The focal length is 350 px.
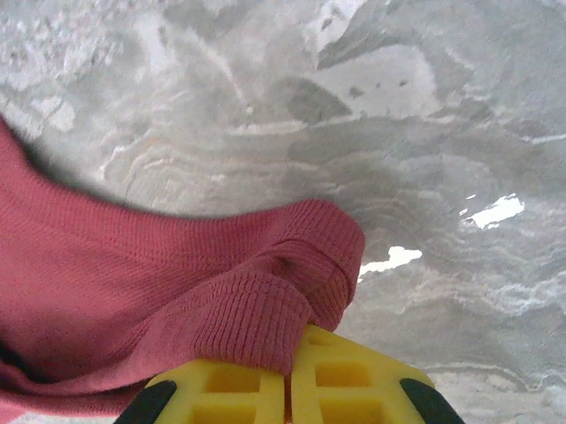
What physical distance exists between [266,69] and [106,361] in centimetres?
14.1

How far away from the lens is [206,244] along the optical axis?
0.411 feet

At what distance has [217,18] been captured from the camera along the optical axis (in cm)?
9.9

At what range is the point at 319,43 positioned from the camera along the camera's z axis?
96 mm

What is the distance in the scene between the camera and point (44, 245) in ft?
0.462

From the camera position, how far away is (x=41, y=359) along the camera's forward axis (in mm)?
167

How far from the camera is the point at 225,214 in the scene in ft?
0.399

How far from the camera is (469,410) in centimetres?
13.0

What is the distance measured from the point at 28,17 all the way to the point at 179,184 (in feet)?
0.233

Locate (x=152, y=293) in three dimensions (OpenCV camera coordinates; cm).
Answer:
(-5.2, 3.2, 13.7)

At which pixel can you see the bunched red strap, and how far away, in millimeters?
(266,305), 76 millimeters

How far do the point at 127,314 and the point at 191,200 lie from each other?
6.1cm

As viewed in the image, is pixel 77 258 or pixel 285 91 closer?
pixel 285 91

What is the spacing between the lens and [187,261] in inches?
5.06

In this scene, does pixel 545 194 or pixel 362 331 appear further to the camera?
pixel 362 331

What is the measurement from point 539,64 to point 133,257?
0.143m

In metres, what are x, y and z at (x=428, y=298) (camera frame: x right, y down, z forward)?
(0.049, 0.029, 0.117)

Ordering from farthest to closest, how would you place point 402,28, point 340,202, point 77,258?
point 77,258
point 340,202
point 402,28
